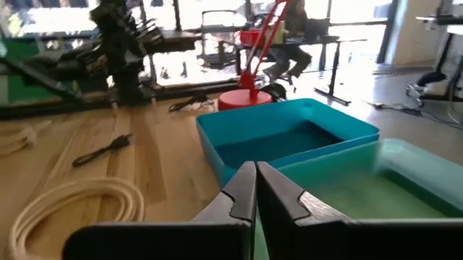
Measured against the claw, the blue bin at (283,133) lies right.
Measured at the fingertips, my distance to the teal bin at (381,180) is 319 millimeters.
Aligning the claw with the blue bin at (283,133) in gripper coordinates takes 90 millimeters to the right and 126 millimeters down.
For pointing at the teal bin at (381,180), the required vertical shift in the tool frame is down.
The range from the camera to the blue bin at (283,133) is 499 millimeters.
